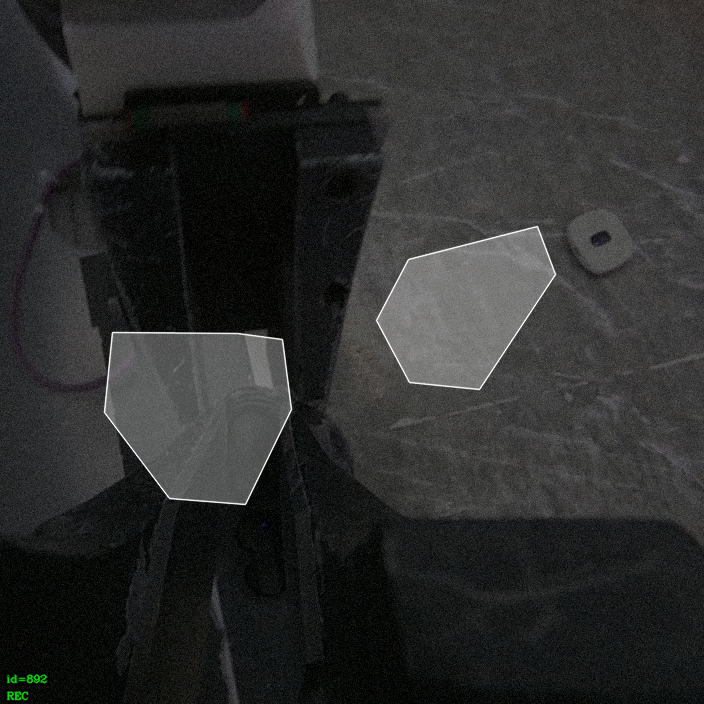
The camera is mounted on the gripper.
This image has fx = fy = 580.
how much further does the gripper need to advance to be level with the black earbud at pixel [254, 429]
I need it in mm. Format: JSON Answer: {"value_mm": 7}
